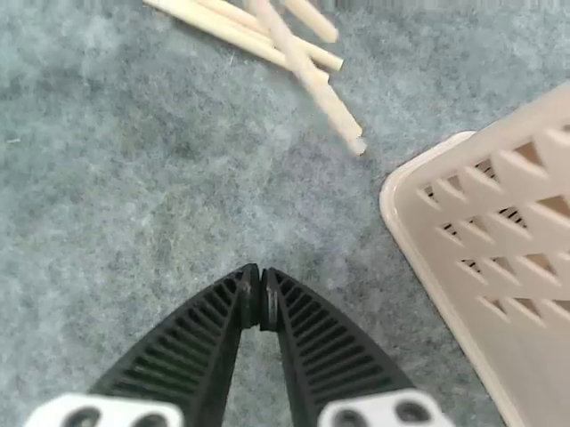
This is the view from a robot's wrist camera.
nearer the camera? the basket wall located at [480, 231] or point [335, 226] The basket wall located at [480, 231]
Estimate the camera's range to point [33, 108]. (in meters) About 0.158 m
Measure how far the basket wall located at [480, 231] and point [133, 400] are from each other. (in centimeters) About 11.1 cm
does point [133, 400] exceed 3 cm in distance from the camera Yes
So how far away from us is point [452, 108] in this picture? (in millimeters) About 199 mm
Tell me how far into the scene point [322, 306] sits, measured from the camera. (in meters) About 0.110 m
